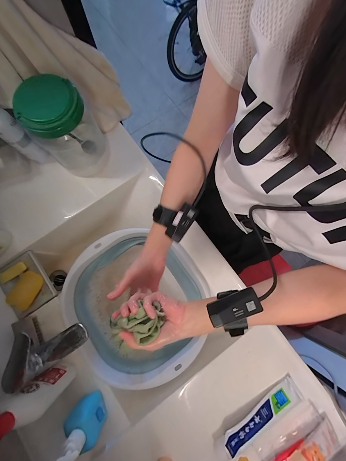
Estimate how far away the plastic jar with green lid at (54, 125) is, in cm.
43.7
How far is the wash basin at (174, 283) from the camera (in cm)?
49.8
